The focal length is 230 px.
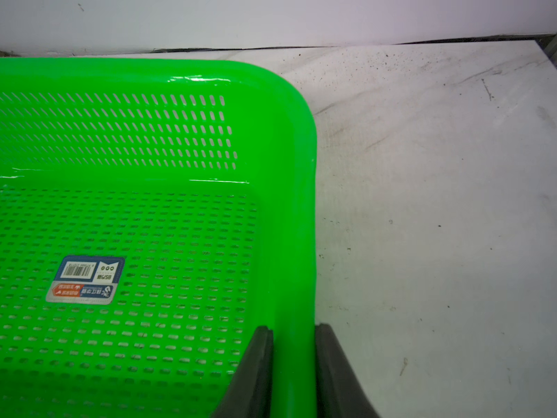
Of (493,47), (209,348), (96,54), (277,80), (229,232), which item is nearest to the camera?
(277,80)

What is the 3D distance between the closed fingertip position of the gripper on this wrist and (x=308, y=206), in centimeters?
5.5

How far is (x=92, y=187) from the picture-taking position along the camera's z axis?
9.53 inches

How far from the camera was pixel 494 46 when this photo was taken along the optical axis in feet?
0.99

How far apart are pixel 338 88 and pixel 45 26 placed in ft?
1.29

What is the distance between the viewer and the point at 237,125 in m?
0.19

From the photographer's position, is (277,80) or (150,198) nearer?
(277,80)

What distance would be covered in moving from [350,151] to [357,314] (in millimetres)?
151

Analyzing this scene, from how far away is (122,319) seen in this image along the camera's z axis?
0.619ft

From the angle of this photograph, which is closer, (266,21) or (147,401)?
(147,401)

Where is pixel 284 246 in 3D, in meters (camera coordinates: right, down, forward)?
(0.003, 0.016, 0.108)

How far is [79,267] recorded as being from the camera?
0.21 meters

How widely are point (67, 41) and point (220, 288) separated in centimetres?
39.3

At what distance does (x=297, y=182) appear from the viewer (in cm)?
12.1

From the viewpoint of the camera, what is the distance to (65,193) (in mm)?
241

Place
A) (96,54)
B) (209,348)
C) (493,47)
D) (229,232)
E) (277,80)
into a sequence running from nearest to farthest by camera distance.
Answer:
(277,80), (209,348), (229,232), (493,47), (96,54)

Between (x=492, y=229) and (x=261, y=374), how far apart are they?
24.0cm

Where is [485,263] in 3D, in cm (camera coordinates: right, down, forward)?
(17.6, 4.3, 19.0)

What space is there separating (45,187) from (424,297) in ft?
1.20

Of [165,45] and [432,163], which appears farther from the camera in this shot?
[165,45]

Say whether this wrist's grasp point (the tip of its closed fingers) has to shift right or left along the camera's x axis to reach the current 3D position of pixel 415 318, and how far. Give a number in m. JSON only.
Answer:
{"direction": "right", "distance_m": 0.101}

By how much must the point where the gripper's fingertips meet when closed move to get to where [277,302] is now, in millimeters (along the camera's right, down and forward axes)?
(-6, -12, 4)

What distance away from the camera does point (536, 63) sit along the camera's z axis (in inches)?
11.19

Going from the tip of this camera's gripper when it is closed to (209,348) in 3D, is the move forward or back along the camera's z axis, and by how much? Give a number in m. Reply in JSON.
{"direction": "forward", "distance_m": 0.080}

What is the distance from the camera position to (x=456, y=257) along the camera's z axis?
194 millimetres

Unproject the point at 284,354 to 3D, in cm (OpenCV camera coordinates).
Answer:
(0.2, 4.9, 8.6)

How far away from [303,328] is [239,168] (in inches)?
6.30
